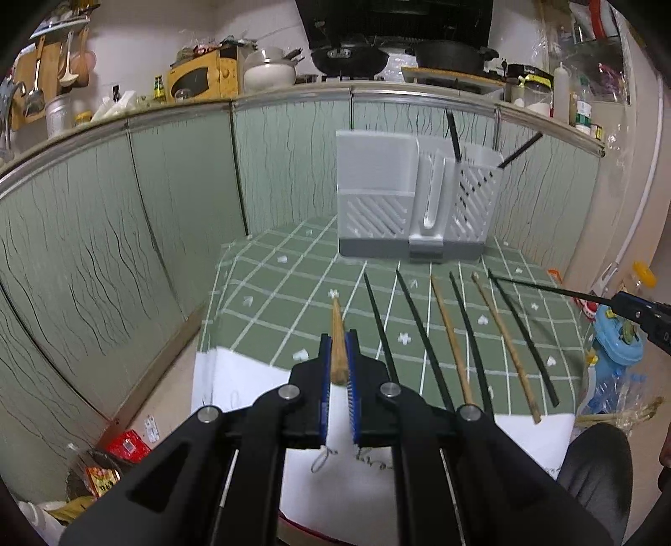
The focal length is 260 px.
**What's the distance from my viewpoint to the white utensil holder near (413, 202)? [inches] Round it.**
About 13 inches from the camera.

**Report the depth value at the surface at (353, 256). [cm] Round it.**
Around 38 centimeters.

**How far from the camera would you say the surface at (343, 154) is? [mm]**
Approximately 312 millimeters.

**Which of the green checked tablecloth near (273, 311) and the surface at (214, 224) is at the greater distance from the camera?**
Looks like the surface at (214, 224).

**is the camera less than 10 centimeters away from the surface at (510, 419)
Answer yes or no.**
no

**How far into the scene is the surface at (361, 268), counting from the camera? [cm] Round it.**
Roughly 37 centimeters from the viewpoint.

